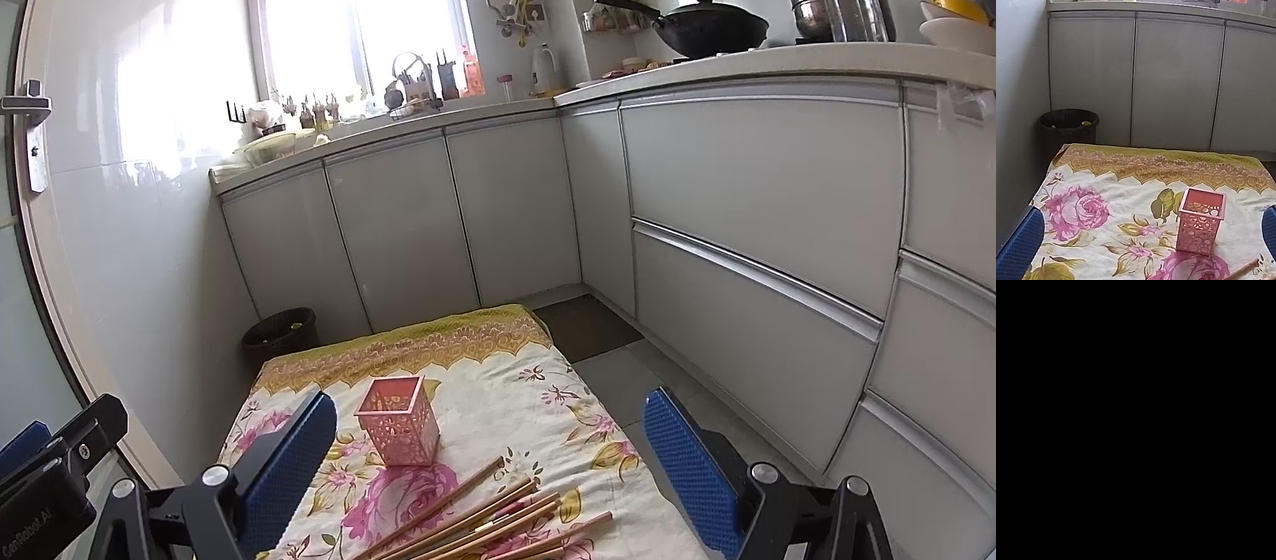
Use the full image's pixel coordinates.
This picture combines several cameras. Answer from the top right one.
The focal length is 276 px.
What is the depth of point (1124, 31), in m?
1.154
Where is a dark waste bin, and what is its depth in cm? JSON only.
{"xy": [1069, 130], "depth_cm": 100.2}
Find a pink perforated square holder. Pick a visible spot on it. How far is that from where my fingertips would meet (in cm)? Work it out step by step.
Where the fingertips would meet: at (1154, 205), depth ≈ 13.1 cm
Pink perforated square holder: at (1200, 219), depth ≈ 44.7 cm
Ahead = object depth − fingertip depth = 44.7 − 13.1 = 31.6 cm
Right of the fingertips ≈ 7.8 cm
Down from the fingertips ≈ 11.0 cm
Total distance = √(ahead² + right² + down²) = √(31.6² + 7.8² + 11.0²) = 34.4 cm
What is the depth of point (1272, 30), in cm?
116.2
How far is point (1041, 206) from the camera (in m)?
0.555
